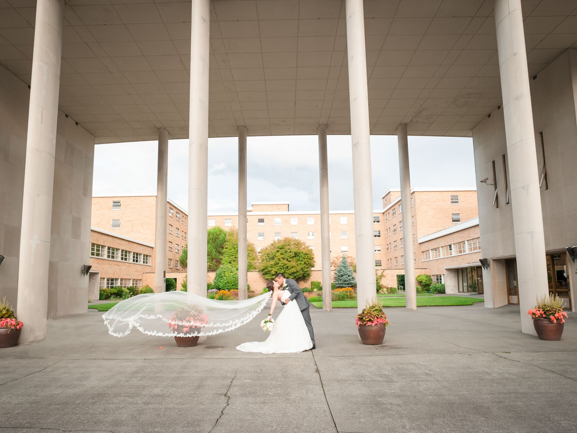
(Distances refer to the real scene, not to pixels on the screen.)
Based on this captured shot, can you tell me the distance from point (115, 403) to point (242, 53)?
49.4 feet

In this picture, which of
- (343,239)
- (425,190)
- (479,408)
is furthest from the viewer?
(343,239)

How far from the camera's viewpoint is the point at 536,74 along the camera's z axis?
19.3 m

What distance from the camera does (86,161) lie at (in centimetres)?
2463

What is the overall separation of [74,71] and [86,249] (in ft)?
34.9

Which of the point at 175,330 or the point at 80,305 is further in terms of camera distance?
the point at 80,305

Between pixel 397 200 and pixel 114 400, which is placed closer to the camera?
pixel 114 400

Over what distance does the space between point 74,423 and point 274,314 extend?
50.6 feet

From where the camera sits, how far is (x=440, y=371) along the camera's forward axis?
765cm

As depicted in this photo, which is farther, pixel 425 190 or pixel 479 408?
pixel 425 190

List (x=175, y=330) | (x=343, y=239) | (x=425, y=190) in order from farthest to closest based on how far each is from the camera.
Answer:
1. (x=343, y=239)
2. (x=425, y=190)
3. (x=175, y=330)

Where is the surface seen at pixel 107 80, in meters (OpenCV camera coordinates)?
(-8.43, -6.33, 19.04)

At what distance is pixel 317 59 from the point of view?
18003 millimetres

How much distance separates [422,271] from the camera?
54363 millimetres

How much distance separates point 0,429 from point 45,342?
25.1ft

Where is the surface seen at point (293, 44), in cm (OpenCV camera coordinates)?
(19, -701, 1688)

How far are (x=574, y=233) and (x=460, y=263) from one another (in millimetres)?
30691

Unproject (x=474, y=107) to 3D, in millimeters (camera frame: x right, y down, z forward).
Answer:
(10196, -5993, 22918)

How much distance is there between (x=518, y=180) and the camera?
1262cm

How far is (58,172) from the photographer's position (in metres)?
21.6

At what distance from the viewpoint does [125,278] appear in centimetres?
4642

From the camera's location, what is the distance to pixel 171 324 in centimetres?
1046

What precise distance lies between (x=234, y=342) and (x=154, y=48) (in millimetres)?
12310
